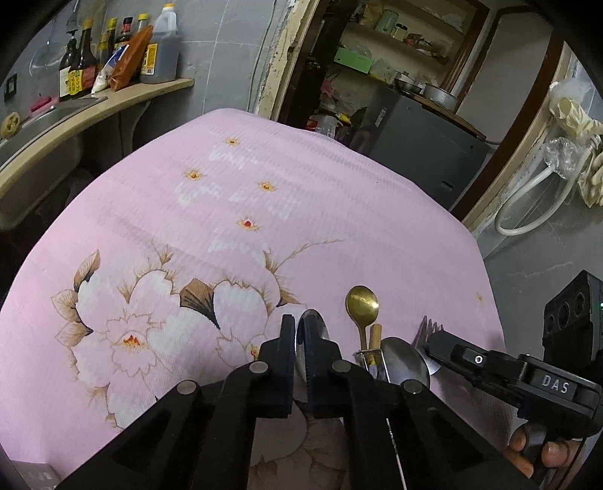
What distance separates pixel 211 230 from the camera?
157mm

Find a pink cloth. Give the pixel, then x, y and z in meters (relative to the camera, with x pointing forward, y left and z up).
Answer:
(264, 196), at (0.188, 0.028, 0.056)

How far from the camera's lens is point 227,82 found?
0.448 meters

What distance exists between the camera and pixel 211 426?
0.050m

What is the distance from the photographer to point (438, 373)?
0.140 metres

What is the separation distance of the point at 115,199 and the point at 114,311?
9.9 centimetres

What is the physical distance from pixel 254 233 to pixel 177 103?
0.642m

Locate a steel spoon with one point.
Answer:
(323, 328)

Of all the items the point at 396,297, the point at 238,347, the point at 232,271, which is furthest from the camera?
the point at 396,297

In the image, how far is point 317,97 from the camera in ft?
3.691

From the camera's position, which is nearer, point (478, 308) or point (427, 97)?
point (478, 308)

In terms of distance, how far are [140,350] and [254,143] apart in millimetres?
221

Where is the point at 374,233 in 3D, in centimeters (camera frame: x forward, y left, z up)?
(20.7, -7.2, 2.8)

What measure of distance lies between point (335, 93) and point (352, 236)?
1755mm

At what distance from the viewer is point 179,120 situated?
1.758 feet

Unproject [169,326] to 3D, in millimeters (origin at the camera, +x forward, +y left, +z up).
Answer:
(112, 72, -36)

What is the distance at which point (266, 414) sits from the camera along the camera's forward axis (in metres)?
0.066

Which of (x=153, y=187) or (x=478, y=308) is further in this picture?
(x=478, y=308)

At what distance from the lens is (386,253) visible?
0.648 feet
